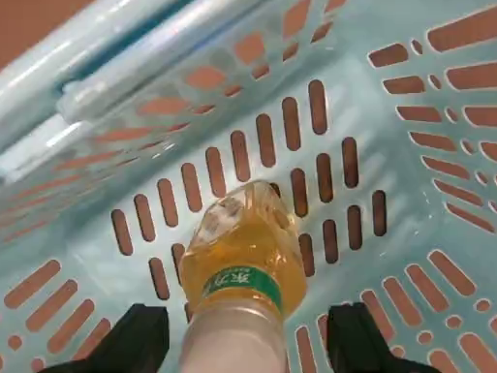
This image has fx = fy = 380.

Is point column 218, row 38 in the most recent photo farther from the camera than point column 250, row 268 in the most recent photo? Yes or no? No
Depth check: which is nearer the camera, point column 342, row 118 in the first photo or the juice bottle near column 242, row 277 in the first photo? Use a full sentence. Between point column 342, row 118 in the first photo and the juice bottle near column 242, row 277 in the first photo, the one that comes first in depth is the juice bottle near column 242, row 277 in the first photo.
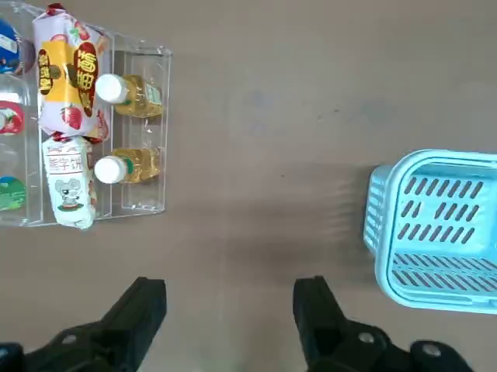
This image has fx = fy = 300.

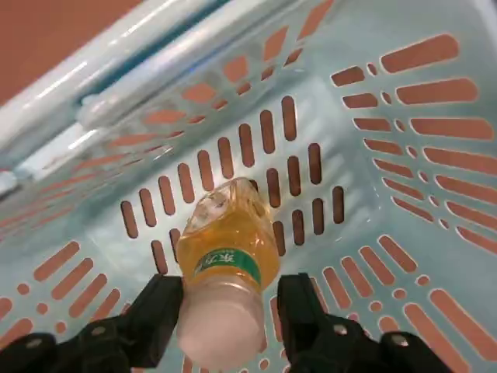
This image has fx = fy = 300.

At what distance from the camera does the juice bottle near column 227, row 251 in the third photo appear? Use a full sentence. Looking through the camera, the juice bottle near column 227, row 251 in the third photo is about 0.166 m away.
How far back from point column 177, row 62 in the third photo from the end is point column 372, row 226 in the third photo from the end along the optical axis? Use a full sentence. Taking point column 177, row 62 in the third photo from the end as the reference, point column 372, row 226 in the third photo from the end is farther away by 0.184 m.
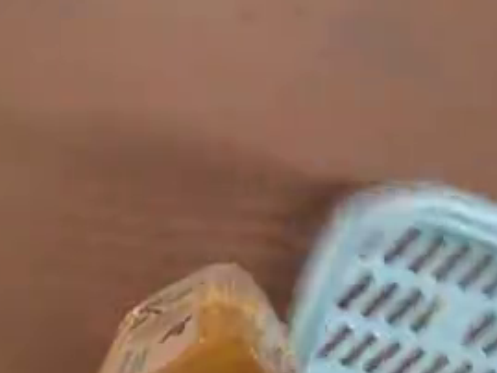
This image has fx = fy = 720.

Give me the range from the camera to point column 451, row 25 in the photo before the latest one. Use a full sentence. The distance from the camera to point column 451, row 25 in the photo before the latest one is 0.108 m.
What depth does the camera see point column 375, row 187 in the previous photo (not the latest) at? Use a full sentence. The image puts point column 375, row 187 in the previous photo (not the latest) at a depth of 0.276 m.
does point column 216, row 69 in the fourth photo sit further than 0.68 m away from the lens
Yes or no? No
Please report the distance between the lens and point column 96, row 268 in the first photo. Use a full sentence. The range from the camera to point column 96, row 268 in the first photo is 0.299 m.
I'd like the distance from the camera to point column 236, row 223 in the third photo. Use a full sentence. Along the camera's viewing axis, point column 236, row 223 in the third photo is 0.188 m out.
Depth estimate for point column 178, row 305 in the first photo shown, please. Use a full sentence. The depth of point column 178, row 305 in the first photo shown is 0.309 m.
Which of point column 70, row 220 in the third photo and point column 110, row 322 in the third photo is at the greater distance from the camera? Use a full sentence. Of point column 70, row 220 in the third photo and point column 110, row 322 in the third photo, the one sitting further away is point column 70, row 220 in the third photo.
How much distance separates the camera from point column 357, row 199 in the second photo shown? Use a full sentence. Point column 357, row 199 in the second photo shown appears at a camera distance of 0.602 m.
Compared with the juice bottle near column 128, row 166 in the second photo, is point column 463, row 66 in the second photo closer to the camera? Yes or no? No
